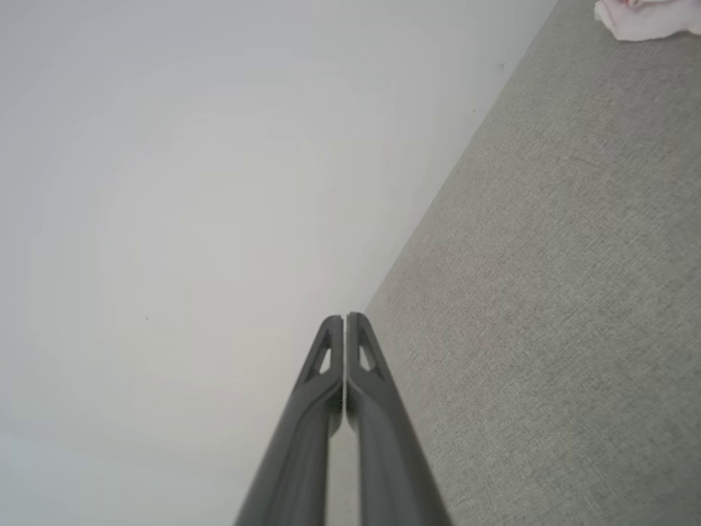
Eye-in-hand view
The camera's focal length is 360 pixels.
(1) If you stretched a string from the spot at pixel (461, 172) straight to the spot at pixel (621, 308), how long would it be?
Solution: 8.9 in
(2) If you stretched a string from the spot at pixel (79, 311) straight to the spot at pixel (340, 235), how long would it be?
Solution: 18.8 in
(3) If you stretched a string from the spot at pixel (132, 93) straight to the spot at pixel (628, 26), how long would it be?
Solution: 20.4 in
(4) Which lies at the greater depth: the spot at pixel (621, 308) or the spot at pixel (79, 311)?
Solution: The spot at pixel (79, 311)
(5) What's the camera's distance to the spot at pixel (132, 93)?
Solution: 17.9 in
(6) Tell me which of the spot at pixel (340, 235) and the spot at pixel (461, 172) is more distant from the lens.
Solution: The spot at pixel (340, 235)
(7) What distance is the spot at pixel (628, 26) from the camera at?
Solution: 8.6 in
(8) the depth at the spot at pixel (640, 247)?
Solution: 6.6 in
